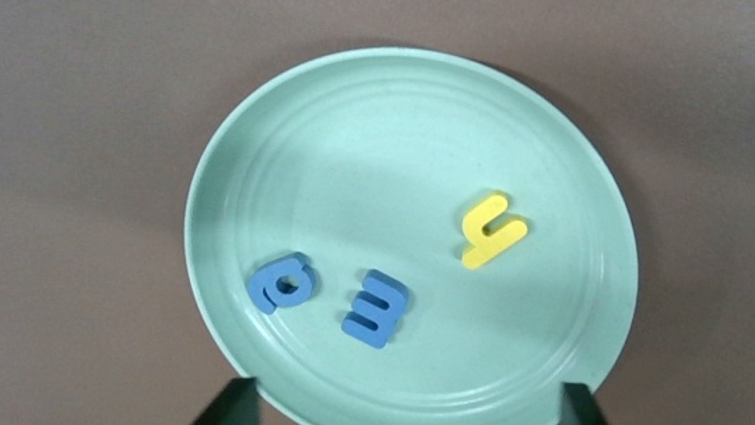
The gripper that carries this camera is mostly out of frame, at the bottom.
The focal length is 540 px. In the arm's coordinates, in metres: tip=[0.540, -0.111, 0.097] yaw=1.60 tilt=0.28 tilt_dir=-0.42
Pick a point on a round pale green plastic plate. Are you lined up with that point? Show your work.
Round pale green plastic plate: pixel (354, 162)
Going straight down, the gripper lands at: (447, 271)
Offset right in the picture ≈ -0.040 m
Offset up in the picture ≈ 0.052 m
Picture right, in the arm's axes = (cos(yaw), sin(yaw)) = (cos(1.60), sin(1.60)) = (-0.029, 1.000)
Picture up, in the arm's axes = (-sin(yaw), cos(yaw)) = (-1.000, -0.029)
Move = offset right × picture right + offset up × picture up = -0.040 × (-0.029, 1.000) + 0.052 × (-1.000, -0.029) = (-0.051, -0.042) m
Target = tip + move = (0.540, -0.111) + (-0.051, -0.042) = (0.489, -0.153) m
Distance to move = √((-0.051)² + (-0.042)²) = 0.066 m
Lined up (within 0.02 m)? 0.066 ≥ 0.02, so no
